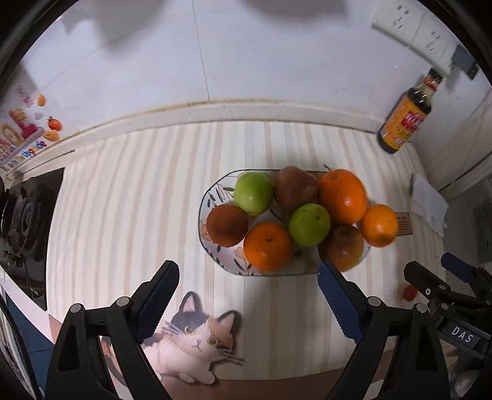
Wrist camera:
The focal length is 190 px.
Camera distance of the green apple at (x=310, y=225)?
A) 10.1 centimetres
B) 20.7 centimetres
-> B) 20.7 centimetres
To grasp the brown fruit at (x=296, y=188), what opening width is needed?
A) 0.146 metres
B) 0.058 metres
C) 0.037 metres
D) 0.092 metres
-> B) 0.058 metres
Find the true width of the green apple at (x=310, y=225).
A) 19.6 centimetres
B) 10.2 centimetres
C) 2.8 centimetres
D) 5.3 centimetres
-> D) 5.3 centimetres
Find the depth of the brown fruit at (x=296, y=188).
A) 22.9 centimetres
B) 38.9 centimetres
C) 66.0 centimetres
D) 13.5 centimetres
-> A) 22.9 centimetres
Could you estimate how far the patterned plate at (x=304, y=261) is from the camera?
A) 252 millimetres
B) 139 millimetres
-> A) 252 millimetres
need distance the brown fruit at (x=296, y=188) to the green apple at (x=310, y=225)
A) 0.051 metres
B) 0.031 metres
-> A) 0.051 metres
